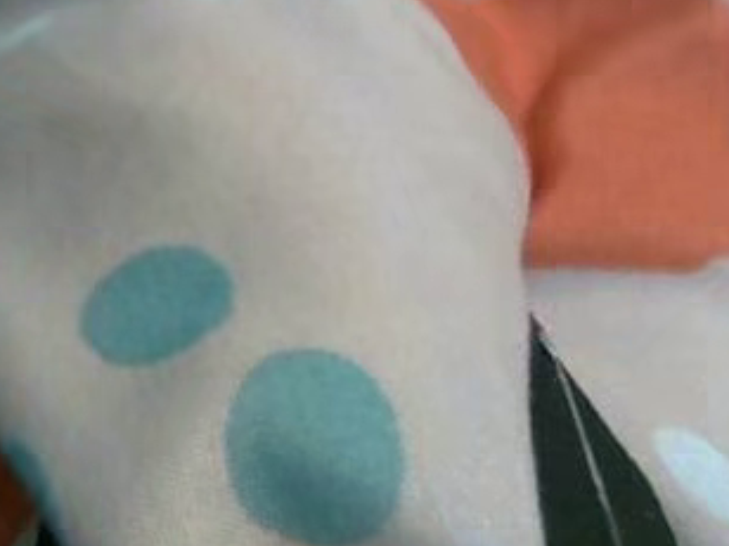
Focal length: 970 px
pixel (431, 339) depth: 0.071 m.
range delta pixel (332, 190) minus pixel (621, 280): -0.043 m.
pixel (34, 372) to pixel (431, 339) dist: 0.028 m.
